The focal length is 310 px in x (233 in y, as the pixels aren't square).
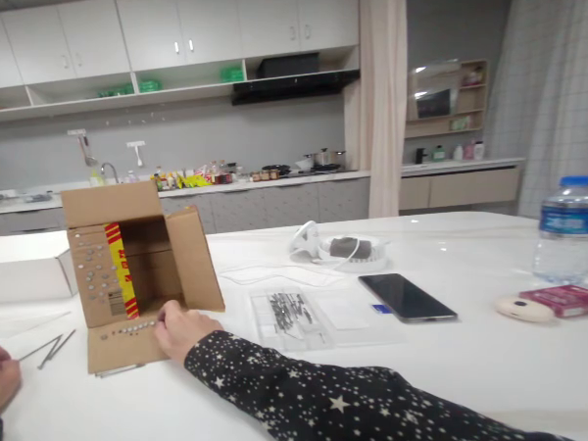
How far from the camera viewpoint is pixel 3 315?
1.660 feet

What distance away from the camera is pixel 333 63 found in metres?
2.439

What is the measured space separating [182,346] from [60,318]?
1.070 ft

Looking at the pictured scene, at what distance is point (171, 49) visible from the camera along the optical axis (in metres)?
2.006

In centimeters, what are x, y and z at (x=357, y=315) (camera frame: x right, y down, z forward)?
(9.3, 19.8, 52.8)

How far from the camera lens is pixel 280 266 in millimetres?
742

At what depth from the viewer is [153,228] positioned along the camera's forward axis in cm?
56.3

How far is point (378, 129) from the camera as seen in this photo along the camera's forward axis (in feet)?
7.755

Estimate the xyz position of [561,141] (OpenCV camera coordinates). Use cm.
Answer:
(183.6, -75.7, 280.6)

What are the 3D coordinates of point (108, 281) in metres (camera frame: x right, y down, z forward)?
(-0.278, 0.127, 0.416)

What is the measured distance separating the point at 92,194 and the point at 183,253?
184mm

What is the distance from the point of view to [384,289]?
613 millimetres

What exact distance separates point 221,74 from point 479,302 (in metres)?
2.492

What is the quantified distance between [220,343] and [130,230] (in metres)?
0.346

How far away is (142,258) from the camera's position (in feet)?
1.930

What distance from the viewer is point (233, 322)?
492mm
